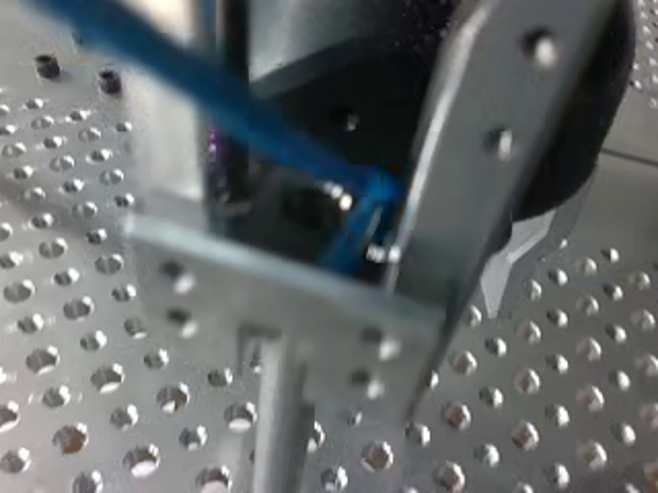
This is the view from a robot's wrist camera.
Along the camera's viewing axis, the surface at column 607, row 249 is 24.1 cm out.
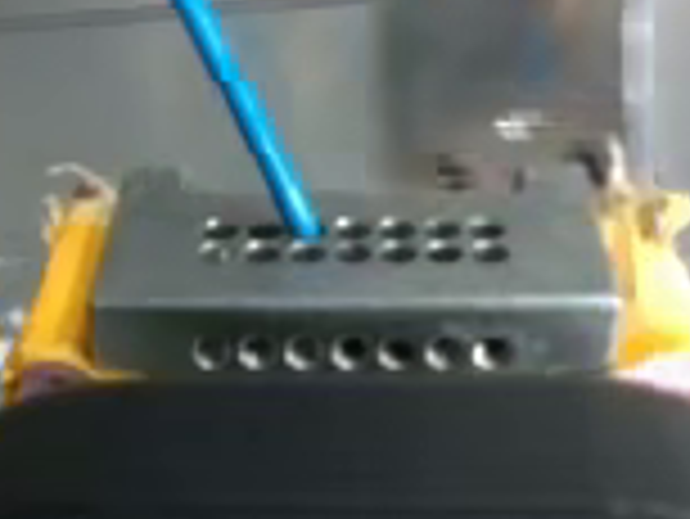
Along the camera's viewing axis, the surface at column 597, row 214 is 14.9 cm out.
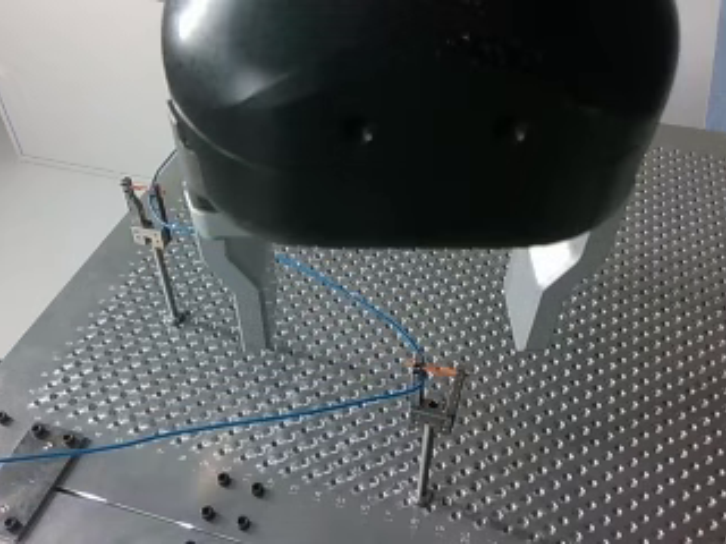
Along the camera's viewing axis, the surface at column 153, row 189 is 58.6 cm out.
